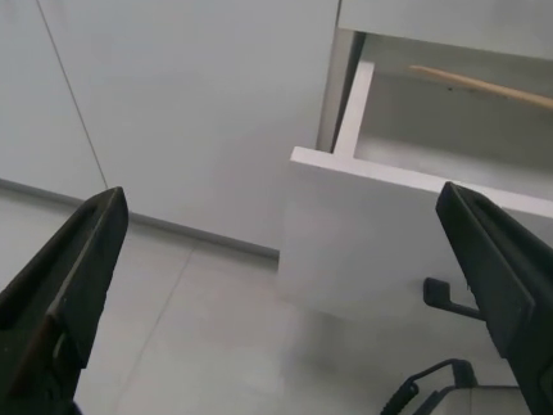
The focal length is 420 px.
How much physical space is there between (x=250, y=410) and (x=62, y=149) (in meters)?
0.570

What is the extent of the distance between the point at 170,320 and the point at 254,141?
1.343 feet

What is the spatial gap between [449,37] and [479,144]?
224mm

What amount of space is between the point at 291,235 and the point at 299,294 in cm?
10.2

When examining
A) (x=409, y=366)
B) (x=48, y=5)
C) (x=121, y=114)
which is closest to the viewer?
(x=48, y=5)

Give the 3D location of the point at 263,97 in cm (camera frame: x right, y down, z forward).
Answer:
(-1.9, -14.6, 56.5)

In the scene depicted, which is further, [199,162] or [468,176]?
[199,162]

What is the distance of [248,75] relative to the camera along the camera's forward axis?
54.7 centimetres

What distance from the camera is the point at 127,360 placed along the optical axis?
0.761 m

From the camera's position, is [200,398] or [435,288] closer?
[435,288]

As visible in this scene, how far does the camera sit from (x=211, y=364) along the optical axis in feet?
2.515

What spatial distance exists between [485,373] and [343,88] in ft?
1.312

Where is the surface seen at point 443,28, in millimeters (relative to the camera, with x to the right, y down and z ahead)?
(170, -183, 448)

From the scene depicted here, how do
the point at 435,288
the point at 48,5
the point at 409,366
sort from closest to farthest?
the point at 435,288 → the point at 48,5 → the point at 409,366

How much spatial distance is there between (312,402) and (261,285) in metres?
0.246

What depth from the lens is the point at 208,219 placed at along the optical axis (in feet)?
2.593

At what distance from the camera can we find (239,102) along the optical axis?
1.907 ft

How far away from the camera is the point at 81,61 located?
23.39 inches

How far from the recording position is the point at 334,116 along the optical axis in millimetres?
565

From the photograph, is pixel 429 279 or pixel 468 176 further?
pixel 468 176

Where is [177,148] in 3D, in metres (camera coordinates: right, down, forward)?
(-0.160, -0.095, 0.676)

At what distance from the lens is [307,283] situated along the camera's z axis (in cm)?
44.4

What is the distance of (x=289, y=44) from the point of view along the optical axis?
0.504 metres
